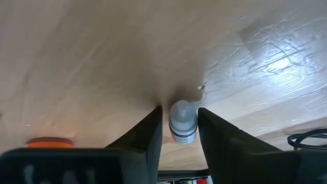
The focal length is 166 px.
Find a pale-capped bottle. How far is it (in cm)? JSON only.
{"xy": [182, 121], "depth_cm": 9.5}
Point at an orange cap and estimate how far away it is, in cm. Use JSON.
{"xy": [48, 142], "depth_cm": 12.6}
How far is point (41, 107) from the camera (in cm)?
8.6
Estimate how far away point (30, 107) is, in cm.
8.5
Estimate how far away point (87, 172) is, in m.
0.035
